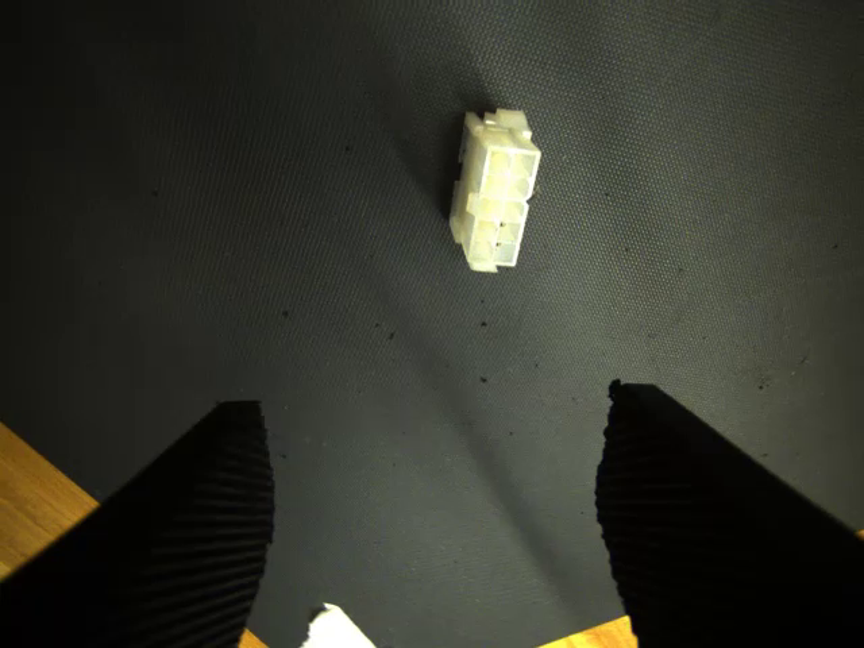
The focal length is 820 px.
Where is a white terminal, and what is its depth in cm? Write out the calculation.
Pixel: (496, 189)
Opposite edges: (482, 272), (507, 109)
Span in the image = sqrt((507 - 482)^2 + (272 - 109)^2) = 165 px
Real span: about 3.4 cm
Distance = focal length * real span / span in the image = 820 * 3.4 / 165 = 16.9 cm
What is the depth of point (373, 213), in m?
0.181
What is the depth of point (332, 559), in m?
0.234
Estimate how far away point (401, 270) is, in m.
0.189
